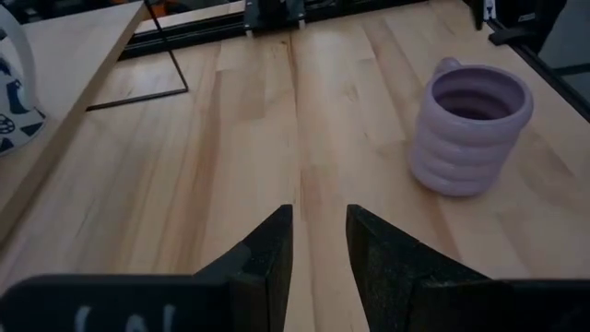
Tapping the pale purple ribbed mug at [476, 111] on its right side as the camera sees it: will that move the pale purple ribbed mug at [476, 111] away from the handle at [17, 37]?
=> no
Sweeping the pale purple ribbed mug at [476, 111] closer to the handle at [17, 37]: fingers go on which side of the pale purple ribbed mug at [476, 111], right or left, in the camera view?
=> right
Would you disagree or agree that, from the camera's view, the white mug at [21, 115] is not on the gripper's right?
=> agree
